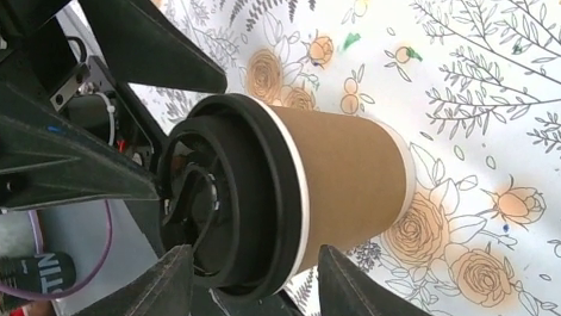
Query: Judging by the image, how wide do you think the cup at (265, 184) is in centimetres?
Result: 7.9 cm
Query: how long is the cup at (265, 184)
(in centimetres)
Result: 11.6 cm
Query: Depth estimate for the black lid at (228, 175), please. (in centimetres)
Result: 17.0 cm
